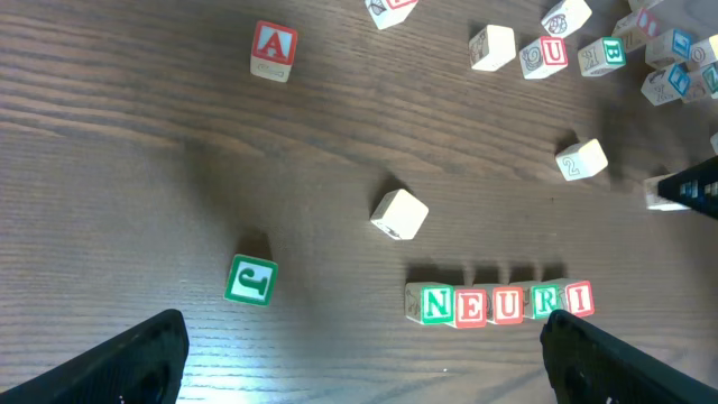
> With the pale-sided cube at (491, 45) as the reference, is the green cube at (252, 274) to its left or right in the image?
[A] right [B] left
B
> In which vertical direction within the image would the gripper move away from the pale-sided cube at (491, 45)?
[A] up [B] down
B
> If the gripper moves 9.2 in straight forward, do its fingertips overshoot the position level with the green cube at (252, 274)?
[A] Yes [B] No
A
> Which way does the green cube at (252, 274) have to go in the picture to reach the pale-sided cube at (491, 45)? Up or down?
[A] up [B] down
A
